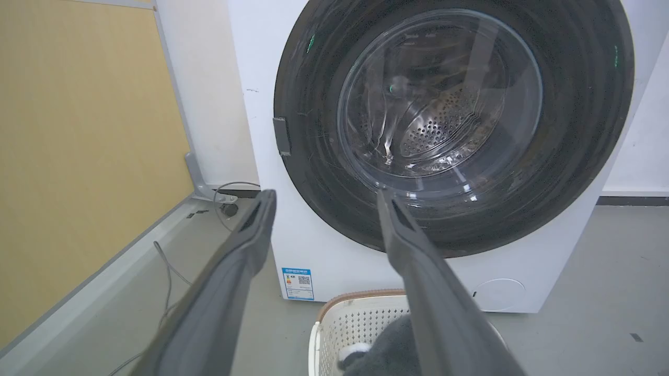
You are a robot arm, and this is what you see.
Q: Could you work out the distance between the white washing machine at 256,62 and the yellow panel at 79,146?
A: Approx. 60.9 cm.
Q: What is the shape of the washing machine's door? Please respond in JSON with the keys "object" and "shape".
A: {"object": "washing machine door", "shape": "round"}
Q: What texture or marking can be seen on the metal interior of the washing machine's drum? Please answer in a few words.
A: Many small perforations.
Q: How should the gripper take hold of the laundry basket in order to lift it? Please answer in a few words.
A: Grip it firmly by the rim.
Q: Checking: how far is the yellow panel at 79,146 from my camera right now?
A: Approx. 64.3 cm.
